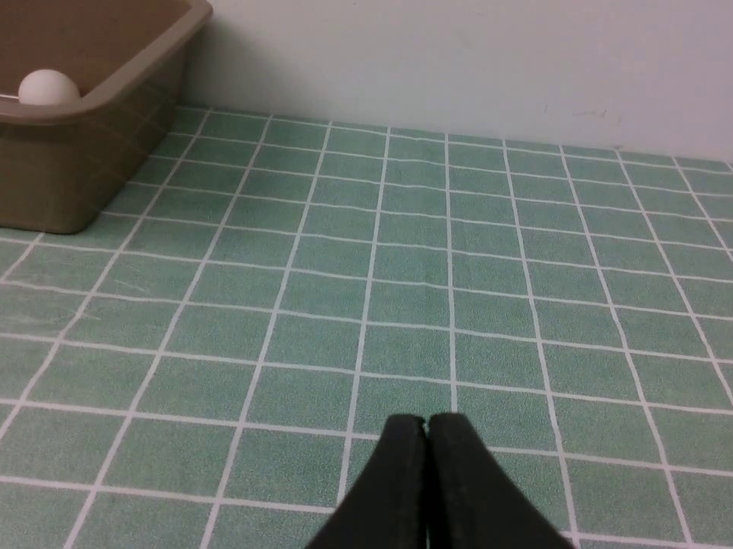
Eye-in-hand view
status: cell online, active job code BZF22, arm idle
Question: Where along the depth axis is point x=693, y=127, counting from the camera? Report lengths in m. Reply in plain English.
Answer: The distance between the camera and point x=693, y=127 comes out to 0.560 m.

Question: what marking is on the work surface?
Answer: It has a grid of white lines.

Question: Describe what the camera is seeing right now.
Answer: A green surface with white grid lines in front of a pale wall, with a brown bin holding a white rounded object at the upper left and dark gripper fingers at the bottom.

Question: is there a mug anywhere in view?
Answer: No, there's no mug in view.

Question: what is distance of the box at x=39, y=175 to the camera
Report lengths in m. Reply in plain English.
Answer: The z-distance from the camera to the box at x=39, y=175 is 0.380 m.

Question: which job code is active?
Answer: The active job code is BZF22.

